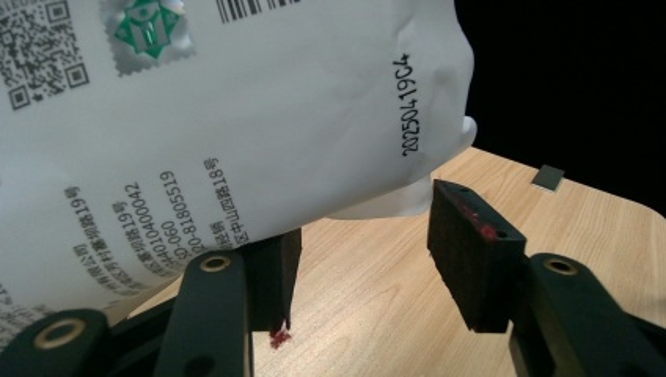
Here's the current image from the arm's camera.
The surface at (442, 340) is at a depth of 7.4 inches.
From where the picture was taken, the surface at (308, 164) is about 2.3 inches away.
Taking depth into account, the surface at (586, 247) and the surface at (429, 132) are 10.5 inches apart.
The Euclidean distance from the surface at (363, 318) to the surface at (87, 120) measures 6.9 inches.
